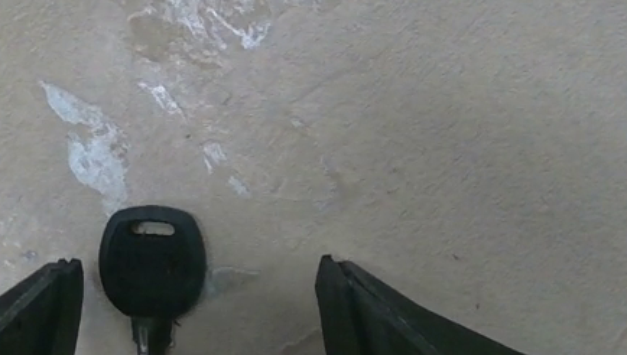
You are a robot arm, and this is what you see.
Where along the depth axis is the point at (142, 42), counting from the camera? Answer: It's about 0.154 meters away.
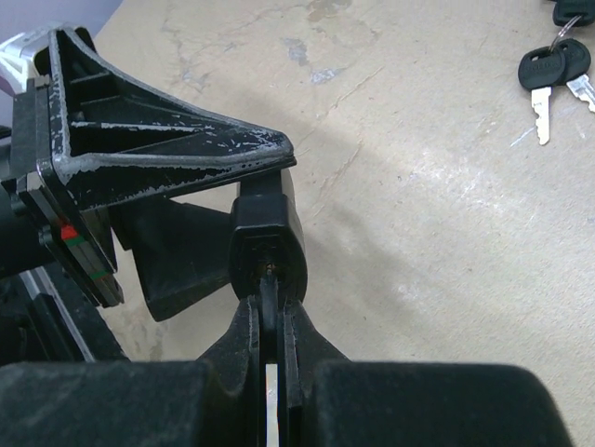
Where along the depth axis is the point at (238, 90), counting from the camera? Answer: It's about 0.331 meters away.
